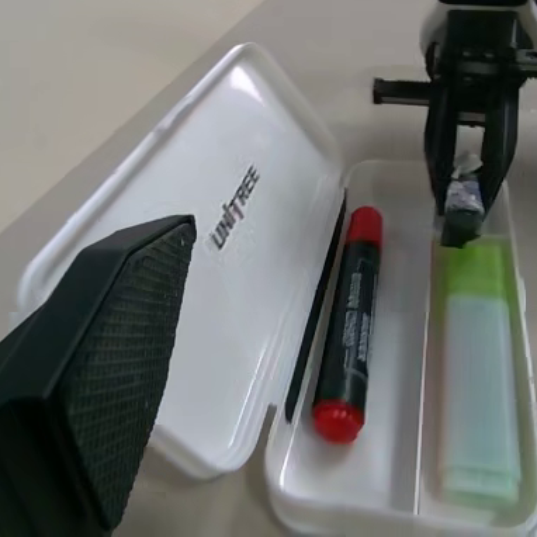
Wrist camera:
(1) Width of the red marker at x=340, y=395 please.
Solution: 1.6 centimetres.
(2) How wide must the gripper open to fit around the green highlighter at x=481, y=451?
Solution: 2.4 centimetres.
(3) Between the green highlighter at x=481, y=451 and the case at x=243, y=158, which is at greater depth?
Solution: The case.
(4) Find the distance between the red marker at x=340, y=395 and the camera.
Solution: 18.1 centimetres.
